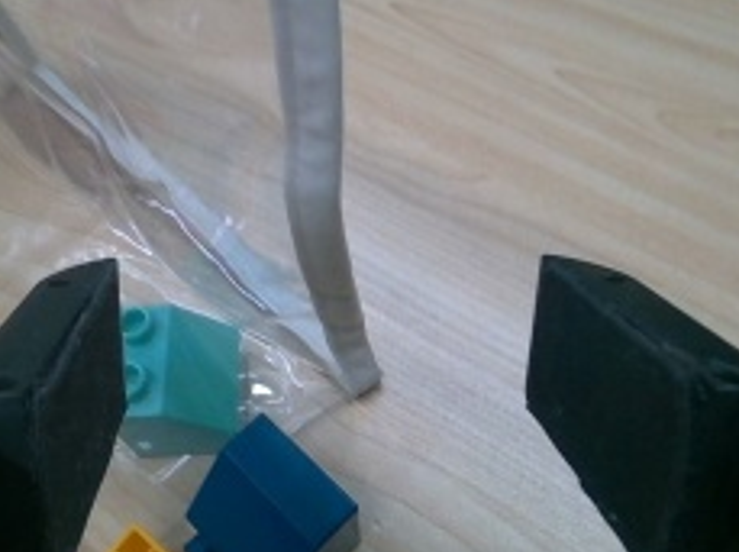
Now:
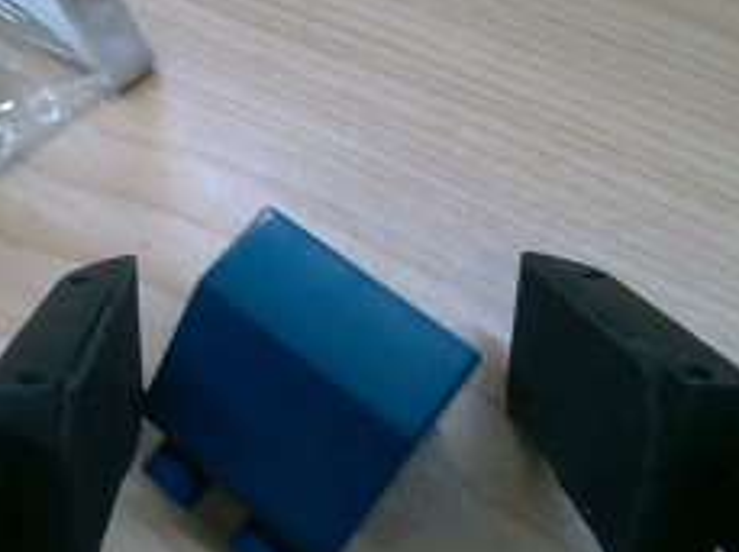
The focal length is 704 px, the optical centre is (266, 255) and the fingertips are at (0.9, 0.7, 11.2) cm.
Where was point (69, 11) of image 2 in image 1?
[328, 336]
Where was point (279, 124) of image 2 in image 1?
[464, 434]
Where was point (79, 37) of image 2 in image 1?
[332, 355]
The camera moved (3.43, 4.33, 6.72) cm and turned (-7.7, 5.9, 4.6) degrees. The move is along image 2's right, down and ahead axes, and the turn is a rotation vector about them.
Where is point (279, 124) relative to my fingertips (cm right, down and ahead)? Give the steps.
In image 1: (464, 434)
Lens distortion: small
Without the rotation = (464, 434) rotated by (7.7, -5.9, -4.6) degrees = (393, 320)
Shift in y = 320 - 124 = 196 px
Pixels from centre = 320 - 255 = 65 px
Depth = (focal length * move down - pixels from centre * move ahead) / shift = (704 * 4.33 - 65 * 6.72) / 196 = (3048.32 - 436.8) / 196 = 2611.52 / 196 = 13.3 cm
Right of the camera = (x - centre x) * depth / focal length = (279 - 266) * 13.3 / 704 = 0.2 cm
Down from the camera = (y - centre y) * depth / focal length = (124 - 255) * 13.3 / 704 = -2.5 cm
Offset = (right, down, depth) - fingertips = (0.2, -2.5, 13.3) - (0.9, 0.7, 11.2) = (-0.7, -3.2, 2.1) cm
If I closed now, would that point be between the fingertips? no
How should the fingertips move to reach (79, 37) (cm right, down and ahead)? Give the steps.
In image 1: (332, 355)
Lens distortion: small
Without the rotation = (332, 355) rotated by (7.7, -5.9, -4.6) degrees = (263, 257)
Shift in y = 257 - 37 = 220 px
Pixels from centre = 257 - 255 = 2 px
Depth = (focal length * move down - pixels from centre * move ahead) / shift = (704 * 4.33 - 2 * 6.72) / 220 = (3048.32 - 13.44) / 220 = 3034.88 / 220 = 13.8 cm
Right of the camera = (x - centre x) * depth / focal length = (79 - 266) * 13.8 / 704 = -3.7 cm
Down from the camera = (y - centre y) * depth / focal length = (37 - 255) * 13.8 / 704 = -4.3 cm
Offset = (right, down, depth) - fingertips = (-3.7, -4.3, 13.8) - (0.9, 0.7, 11.2) = (-4.6, -5.0, 2.6) cm
If I closed now, would that point be between the fingertips? no
